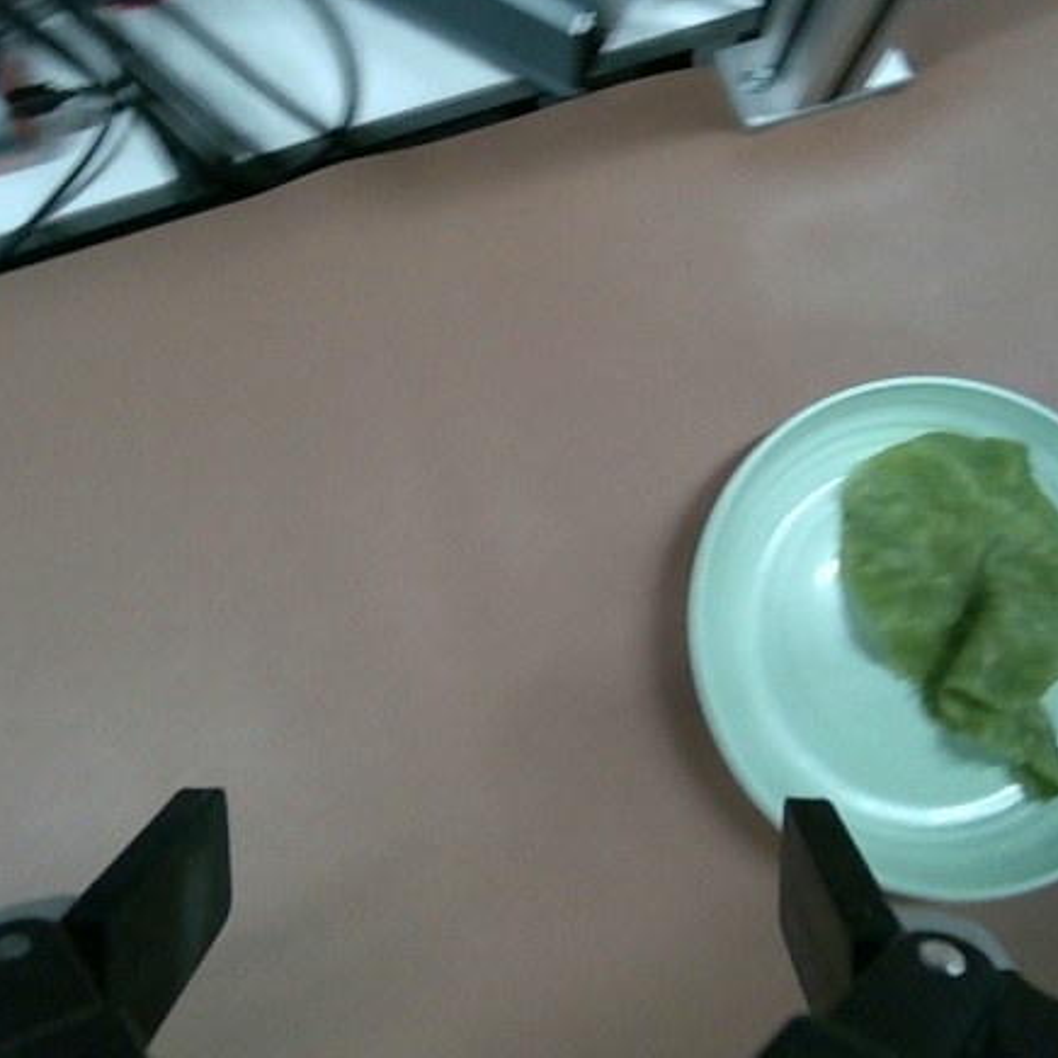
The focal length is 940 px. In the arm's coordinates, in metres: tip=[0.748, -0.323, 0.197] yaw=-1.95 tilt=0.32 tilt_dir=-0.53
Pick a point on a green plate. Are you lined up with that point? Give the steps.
Green plate: pixel (765, 624)
Going straight down, the gripper lands at: (515, 769)
Offset right in the image ≈ 0.098 m
Offset up in the image ≈ 0.053 m
Image right, in the arm's axes = (cos(yaw), sin(yaw)) = (cos(-1.95), sin(-1.95)) = (-0.370, -0.929)
Image up, in the arm's axes = (-sin(yaw), cos(yaw)) = (0.929, -0.370)
Move = offset right × image right + offset up × image up = 0.098 × (-0.370, -0.929) + 0.053 × (0.929, -0.370) = (0.013, -0.111) m
Goal = tip + move = (0.748, -0.323) + (0.013, -0.111) = (0.761, -0.434) m
Length of the move = √(0.013² + (-0.111)²) = 0.112 m
Lined up (within 0.02 m)? 0.112 ≥ 0.02, so no
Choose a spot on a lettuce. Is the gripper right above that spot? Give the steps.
Lettuce: pixel (971, 576)
Going straight down, the gripper lands at: (515, 769)
Offset right in the image ≈ 0.184 m
Offset up in the image ≈ 0.071 m
Image right, in the arm's axes = (cos(yaw), sin(yaw)) = (cos(-1.95), sin(-1.95)) = (-0.370, -0.929)
Image up, in the arm's axes = (-sin(yaw), cos(yaw)) = (0.929, -0.370)
Move = offset right × image right + offset up × image up = 0.184 × (-0.370, -0.929) + 0.071 × (0.929, -0.370) = (-0.002, -0.197) m
Goal = tip + move = (0.748, -0.323) + (-0.002, -0.197) = (0.746, -0.520) m
Length of the move = √((-0.002)² + (-0.197)²) = 0.197 m
Lined up (within 0.02 m)? 0.197 ≥ 0.02, so no
